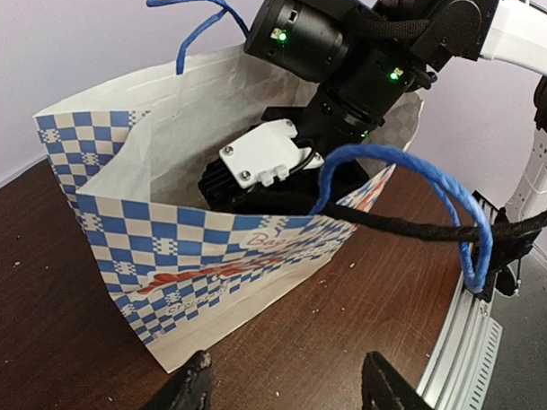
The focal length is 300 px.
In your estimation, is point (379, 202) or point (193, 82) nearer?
point (193, 82)

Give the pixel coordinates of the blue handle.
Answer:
(419, 163)

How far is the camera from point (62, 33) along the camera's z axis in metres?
0.364

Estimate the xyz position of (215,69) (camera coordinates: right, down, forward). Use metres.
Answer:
(-0.050, -0.114, 0.235)

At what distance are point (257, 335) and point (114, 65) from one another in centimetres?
54.1

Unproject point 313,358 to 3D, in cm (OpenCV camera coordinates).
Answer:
(4.8, 19.2, 34.2)

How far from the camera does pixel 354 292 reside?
1.363 feet

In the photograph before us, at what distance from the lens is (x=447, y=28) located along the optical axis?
0.146 meters

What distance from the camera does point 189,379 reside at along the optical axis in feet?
0.236

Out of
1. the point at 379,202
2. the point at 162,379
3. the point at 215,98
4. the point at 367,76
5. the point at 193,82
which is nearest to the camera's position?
the point at 367,76

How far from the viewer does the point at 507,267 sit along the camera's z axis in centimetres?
50.4

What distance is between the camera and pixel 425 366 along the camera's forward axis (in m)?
0.353

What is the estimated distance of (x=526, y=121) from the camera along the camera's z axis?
19.18 inches

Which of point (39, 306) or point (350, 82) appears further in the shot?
point (39, 306)

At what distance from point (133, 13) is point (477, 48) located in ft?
1.826

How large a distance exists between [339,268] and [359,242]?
6.6 centimetres

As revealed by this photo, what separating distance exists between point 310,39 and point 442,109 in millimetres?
581

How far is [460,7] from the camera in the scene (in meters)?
0.135
